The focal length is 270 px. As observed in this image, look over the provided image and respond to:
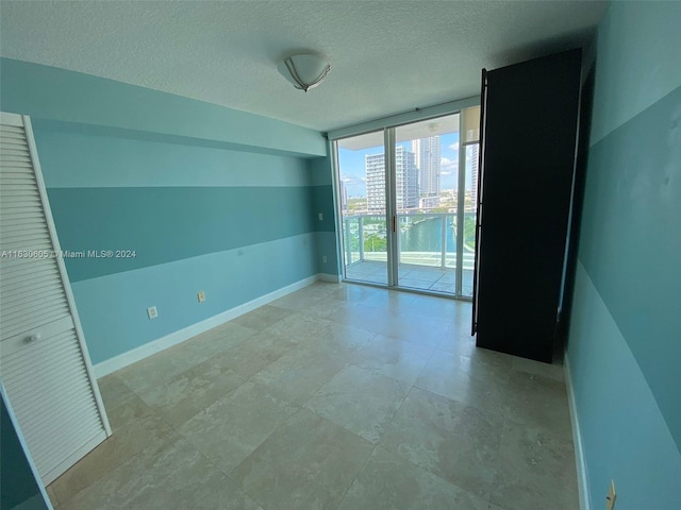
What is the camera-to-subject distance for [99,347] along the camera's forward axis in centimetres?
236

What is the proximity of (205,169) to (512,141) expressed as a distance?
3037mm

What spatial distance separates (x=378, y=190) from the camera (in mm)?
4180

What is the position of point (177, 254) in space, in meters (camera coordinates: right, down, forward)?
(-1.75, -0.01, 2.89)

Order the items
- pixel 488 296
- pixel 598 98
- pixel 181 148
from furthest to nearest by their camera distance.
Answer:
1. pixel 181 148
2. pixel 488 296
3. pixel 598 98

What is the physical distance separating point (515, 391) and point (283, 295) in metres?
3.12

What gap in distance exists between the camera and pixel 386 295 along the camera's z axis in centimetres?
395

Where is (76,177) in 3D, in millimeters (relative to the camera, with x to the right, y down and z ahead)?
(-2126, -620, 2176)

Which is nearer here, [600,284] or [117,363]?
[600,284]

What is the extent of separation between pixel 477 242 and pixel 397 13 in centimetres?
178

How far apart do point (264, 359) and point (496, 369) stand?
6.48 ft

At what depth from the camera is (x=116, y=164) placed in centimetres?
239

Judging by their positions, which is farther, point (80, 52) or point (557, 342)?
point (557, 342)

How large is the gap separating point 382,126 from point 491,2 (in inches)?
86.7

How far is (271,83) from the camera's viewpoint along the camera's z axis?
7.72 feet

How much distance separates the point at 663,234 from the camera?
722mm

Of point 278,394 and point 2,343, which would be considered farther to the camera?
point 278,394

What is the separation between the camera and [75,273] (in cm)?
220

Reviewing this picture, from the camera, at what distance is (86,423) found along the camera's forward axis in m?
1.64

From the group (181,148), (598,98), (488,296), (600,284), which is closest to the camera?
(600,284)

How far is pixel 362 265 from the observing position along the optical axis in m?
5.53

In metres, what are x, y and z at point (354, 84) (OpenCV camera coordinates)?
(0.13, -1.57, 2.49)

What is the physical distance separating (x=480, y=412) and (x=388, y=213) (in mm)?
2846
